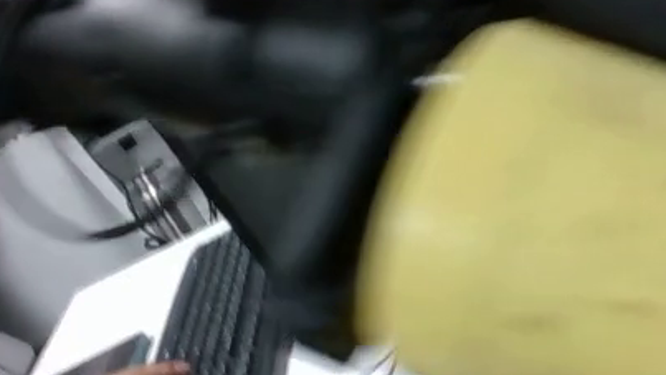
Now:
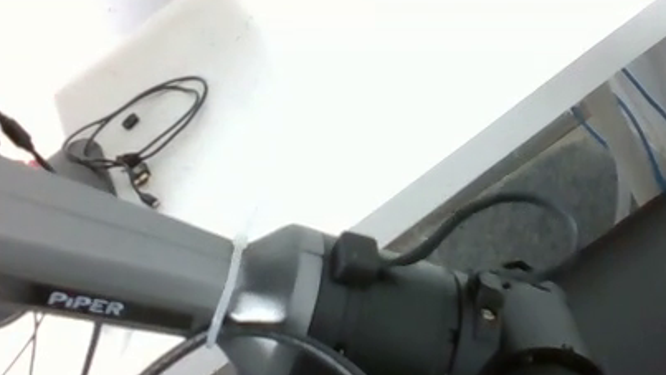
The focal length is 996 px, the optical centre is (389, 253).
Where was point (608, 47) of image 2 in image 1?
out of view
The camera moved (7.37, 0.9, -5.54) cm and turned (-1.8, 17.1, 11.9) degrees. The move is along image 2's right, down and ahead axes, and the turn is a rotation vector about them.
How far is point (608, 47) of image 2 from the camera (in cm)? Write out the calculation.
Match in image 1: out of view, so can't triangulate
Estimated depth ≈ 76.4 cm
